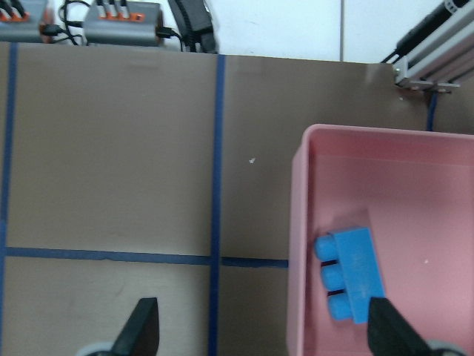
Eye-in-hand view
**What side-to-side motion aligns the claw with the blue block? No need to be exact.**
right by 11 centimeters

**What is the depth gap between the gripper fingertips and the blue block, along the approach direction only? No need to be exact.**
19 centimeters

